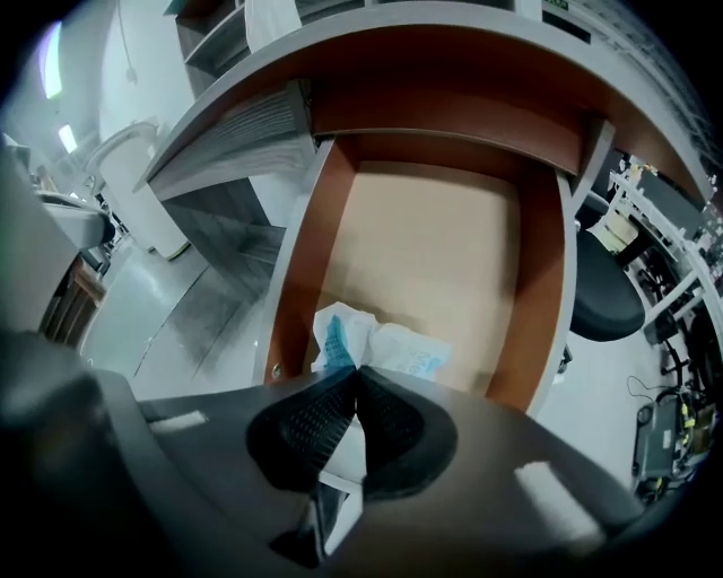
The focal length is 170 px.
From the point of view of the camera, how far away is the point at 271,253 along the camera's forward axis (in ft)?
2.036

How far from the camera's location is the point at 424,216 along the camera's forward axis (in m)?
0.146

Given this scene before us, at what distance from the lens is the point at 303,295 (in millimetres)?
135

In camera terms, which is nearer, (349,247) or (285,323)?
(285,323)

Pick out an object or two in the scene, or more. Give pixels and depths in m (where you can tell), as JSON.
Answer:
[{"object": "open brown wooden drawer", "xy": [540, 282]}, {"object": "crumpled white-and-blue paper wad", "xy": [382, 341], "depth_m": 0.115}]

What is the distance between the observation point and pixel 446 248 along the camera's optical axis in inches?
5.47

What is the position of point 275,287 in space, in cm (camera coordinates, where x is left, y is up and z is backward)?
(5.9, -0.2, -11.2)

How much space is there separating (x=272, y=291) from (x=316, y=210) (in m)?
0.070

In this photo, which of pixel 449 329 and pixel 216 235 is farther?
pixel 216 235

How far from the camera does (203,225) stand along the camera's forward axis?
18.91 inches

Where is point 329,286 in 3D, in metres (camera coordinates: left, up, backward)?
(0.029, -0.002, -0.160)

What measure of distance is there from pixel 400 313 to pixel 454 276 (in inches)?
2.24

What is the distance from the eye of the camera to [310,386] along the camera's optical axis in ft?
0.245

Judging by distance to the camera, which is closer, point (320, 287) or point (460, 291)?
point (460, 291)

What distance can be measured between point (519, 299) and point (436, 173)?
14.0cm

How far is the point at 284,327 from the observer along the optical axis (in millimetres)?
120

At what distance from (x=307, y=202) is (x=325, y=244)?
0.143 feet

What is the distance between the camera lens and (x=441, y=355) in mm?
111
